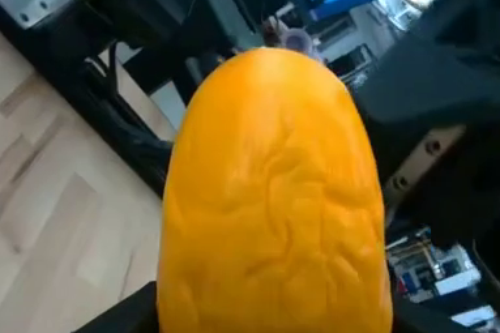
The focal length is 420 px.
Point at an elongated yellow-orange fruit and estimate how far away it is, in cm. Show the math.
Position in the image: (276, 310)
Edge pixels: (161, 253), (384, 253)
Span in the image = 384 - 161 = 223 px
Actual span: about 4.2 cm
Depth = focal length * actual span / span in the image = 420 * 4.2 / 223 = 7.9 cm
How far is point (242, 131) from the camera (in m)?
0.079
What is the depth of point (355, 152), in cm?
8.0
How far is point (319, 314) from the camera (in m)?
0.074
